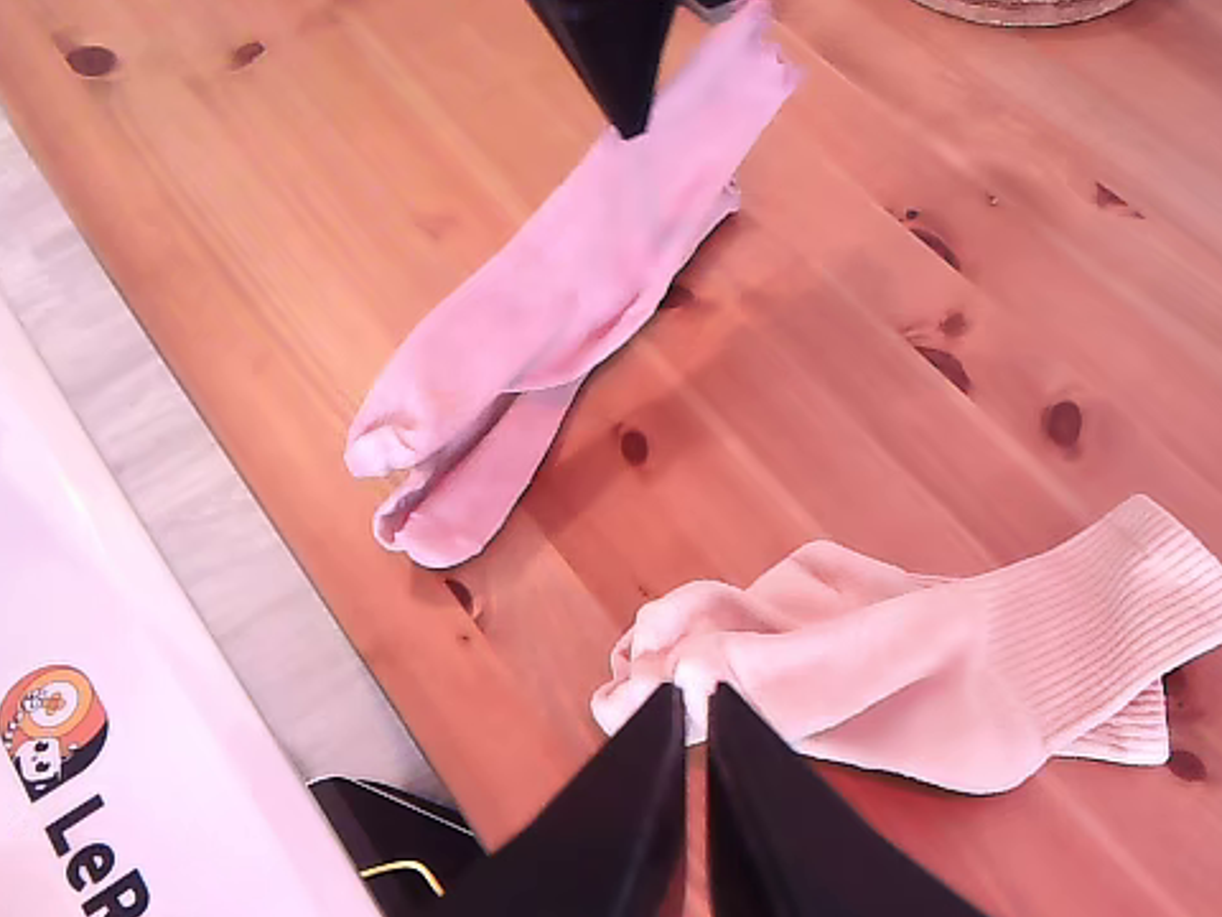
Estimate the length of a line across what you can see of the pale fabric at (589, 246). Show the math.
True size ≈ 26.4 cm
Edges: (377, 535), (767, 7)
Size in pixels = √((767 − 377)² + (535 − 7)²) = 656 px
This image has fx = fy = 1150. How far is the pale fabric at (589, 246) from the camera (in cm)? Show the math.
Distance from the camera = focal length × true size / size in pixels = 1150 × 26.4 / 656 = 46.3 cm
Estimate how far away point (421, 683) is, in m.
0.440
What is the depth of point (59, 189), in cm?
57.8
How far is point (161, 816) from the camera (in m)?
0.397
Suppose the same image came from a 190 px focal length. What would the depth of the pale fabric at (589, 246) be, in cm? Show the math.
Distance from the camera = focal length × true size / size in pixels = 190 × 26.4 / 656 = 7.6 cm
